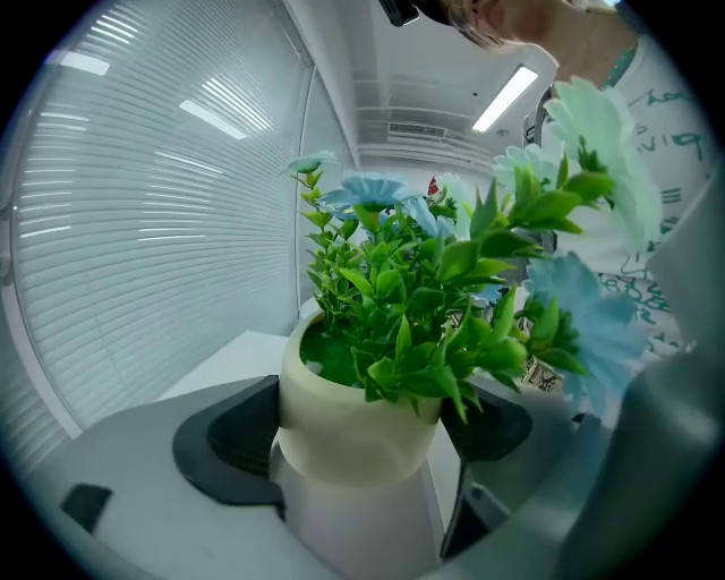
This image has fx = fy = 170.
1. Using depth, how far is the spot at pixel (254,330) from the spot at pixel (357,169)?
3.009 m
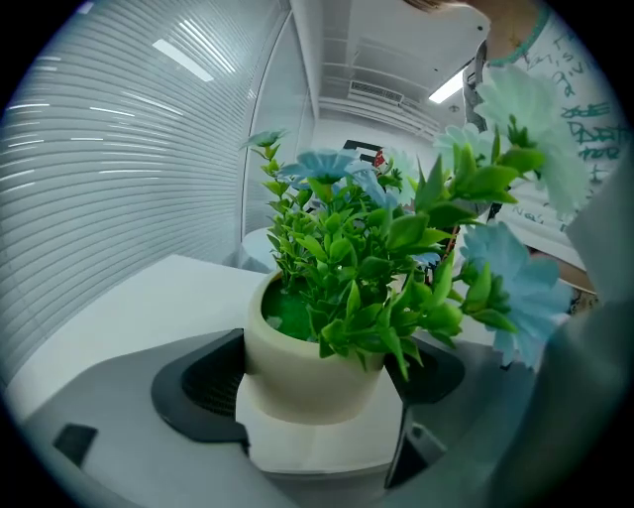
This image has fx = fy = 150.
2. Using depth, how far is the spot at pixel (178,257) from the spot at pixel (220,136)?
0.526 m
